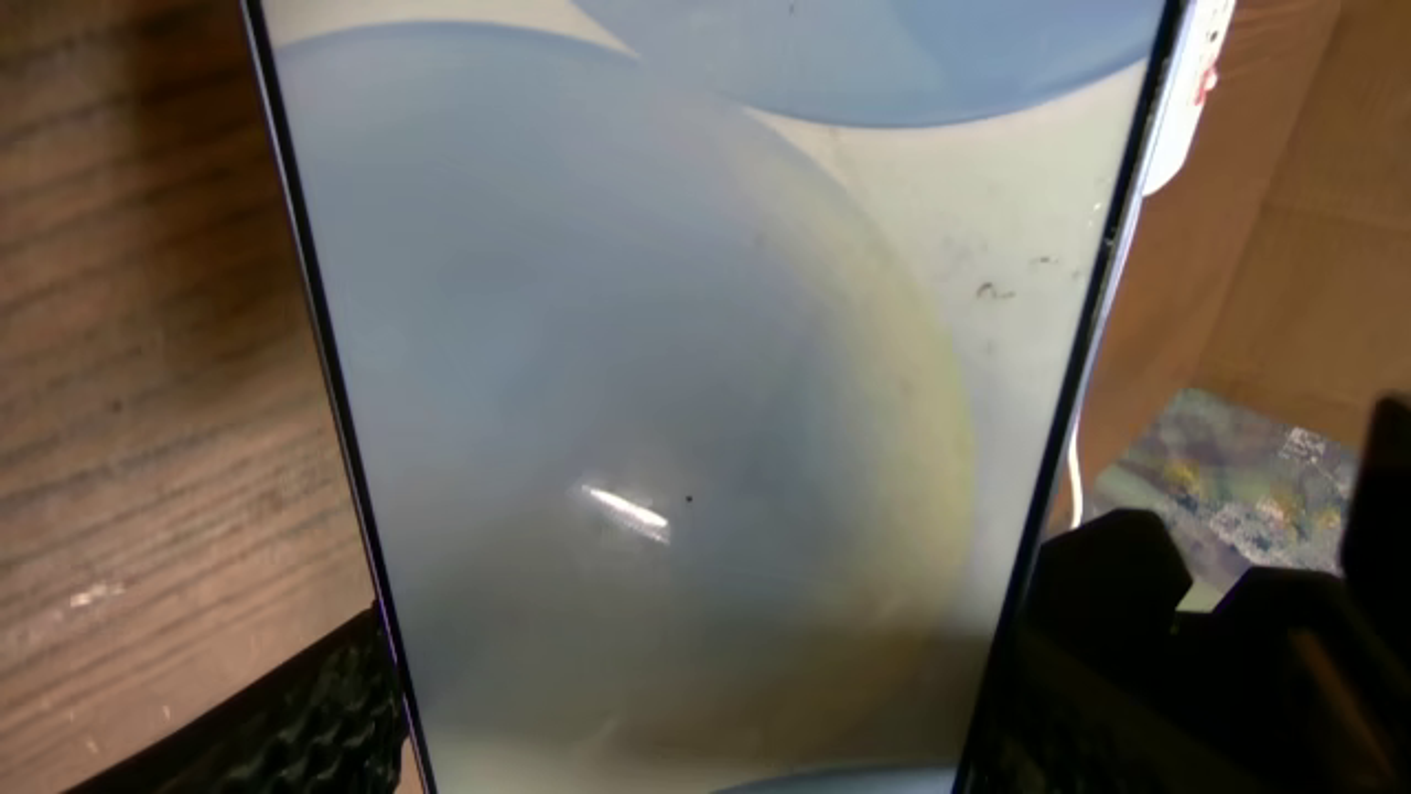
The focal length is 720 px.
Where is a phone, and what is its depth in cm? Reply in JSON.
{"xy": [713, 234], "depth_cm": 6.3}
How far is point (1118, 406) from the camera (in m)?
0.61
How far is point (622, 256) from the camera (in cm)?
6.4
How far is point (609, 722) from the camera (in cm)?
8.8
